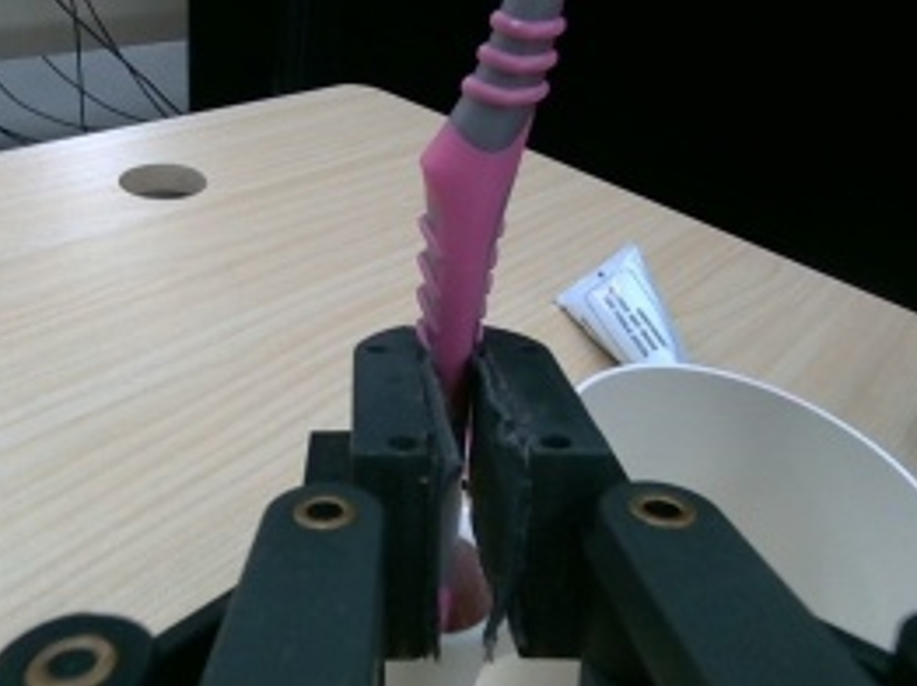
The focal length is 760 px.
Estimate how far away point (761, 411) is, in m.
0.17
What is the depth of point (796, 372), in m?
0.37
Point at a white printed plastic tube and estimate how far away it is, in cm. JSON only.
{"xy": [614, 302], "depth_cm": 34.5}
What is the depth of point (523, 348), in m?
0.10
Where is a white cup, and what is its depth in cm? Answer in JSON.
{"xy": [820, 498], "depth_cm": 16.7}
